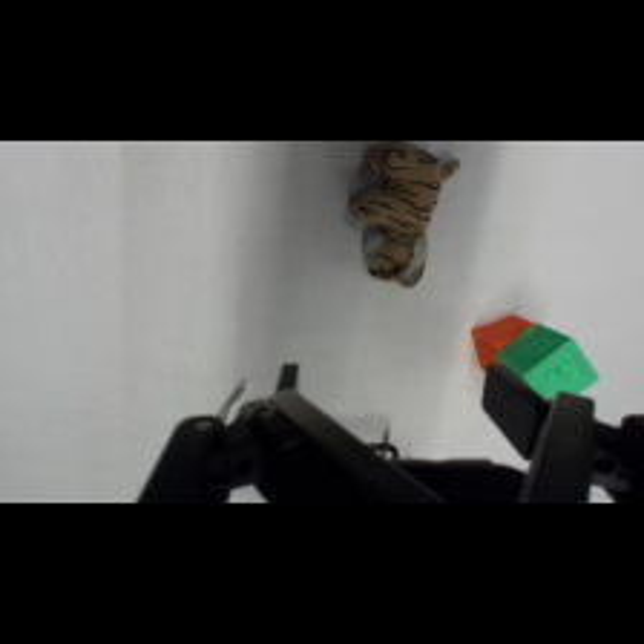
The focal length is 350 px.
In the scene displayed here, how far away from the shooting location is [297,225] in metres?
0.377

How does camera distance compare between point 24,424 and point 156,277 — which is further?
point 24,424

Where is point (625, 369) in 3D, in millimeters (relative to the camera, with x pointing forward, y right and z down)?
(465, 404, 58)

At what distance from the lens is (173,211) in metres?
0.362

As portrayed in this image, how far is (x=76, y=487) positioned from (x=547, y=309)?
2.077 ft

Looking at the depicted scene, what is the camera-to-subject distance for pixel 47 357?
1.288ft

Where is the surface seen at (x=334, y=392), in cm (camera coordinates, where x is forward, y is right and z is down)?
(43.6, 1.5, 8.3)

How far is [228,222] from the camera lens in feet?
1.212

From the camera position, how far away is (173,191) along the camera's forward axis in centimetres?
35.7

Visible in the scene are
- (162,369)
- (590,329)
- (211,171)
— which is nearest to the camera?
(211,171)

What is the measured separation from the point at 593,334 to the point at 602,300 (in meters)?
0.045

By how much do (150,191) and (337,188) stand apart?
19.2 centimetres

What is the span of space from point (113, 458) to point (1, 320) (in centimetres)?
20.1

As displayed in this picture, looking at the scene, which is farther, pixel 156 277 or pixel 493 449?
pixel 493 449

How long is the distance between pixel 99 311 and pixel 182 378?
0.378 ft

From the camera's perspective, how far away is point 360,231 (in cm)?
38.4

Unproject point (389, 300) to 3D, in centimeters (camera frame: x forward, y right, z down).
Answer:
(40.9, 7.8, -3.1)

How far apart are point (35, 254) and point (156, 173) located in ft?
0.505

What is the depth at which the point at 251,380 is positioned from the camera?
42.1 cm

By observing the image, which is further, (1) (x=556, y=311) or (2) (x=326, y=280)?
(1) (x=556, y=311)

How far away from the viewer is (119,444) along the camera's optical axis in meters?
0.429

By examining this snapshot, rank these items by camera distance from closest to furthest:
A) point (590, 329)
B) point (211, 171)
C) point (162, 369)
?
point (211, 171) → point (162, 369) → point (590, 329)

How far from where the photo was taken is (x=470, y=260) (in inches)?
15.94
